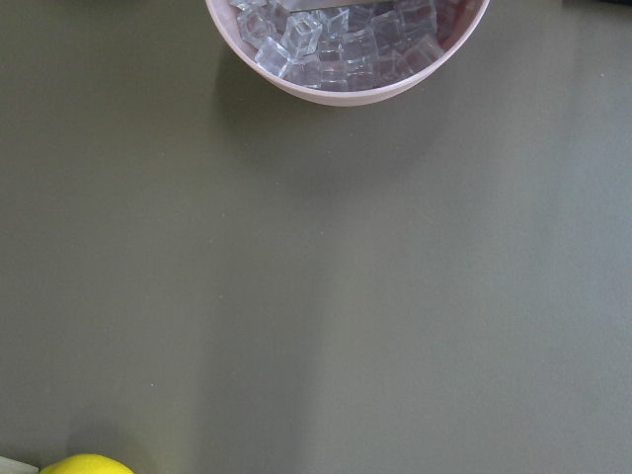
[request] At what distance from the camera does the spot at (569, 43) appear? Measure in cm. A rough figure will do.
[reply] 39
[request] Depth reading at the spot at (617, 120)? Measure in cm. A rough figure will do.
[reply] 38
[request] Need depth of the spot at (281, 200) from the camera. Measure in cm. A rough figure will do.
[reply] 39
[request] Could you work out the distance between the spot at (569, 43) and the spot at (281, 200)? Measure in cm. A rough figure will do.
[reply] 28
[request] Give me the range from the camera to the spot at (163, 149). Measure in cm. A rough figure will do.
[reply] 41
